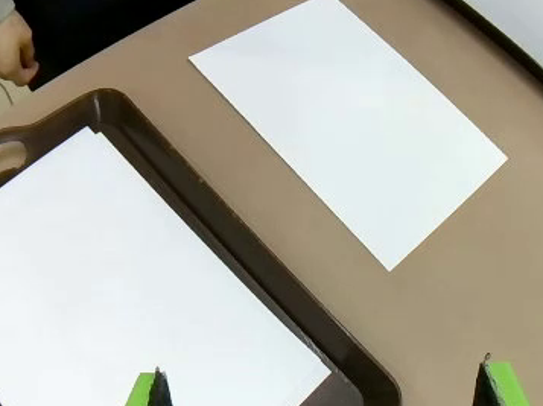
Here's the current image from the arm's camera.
How far away does the spot at (227, 116) sit from the point where this was shot?
53.0 cm
Guess how far the spot at (142, 332) is from the lens.
41.6 cm
Check whether the distance from the camera to the spot at (505, 143) is below 100 cm.
yes
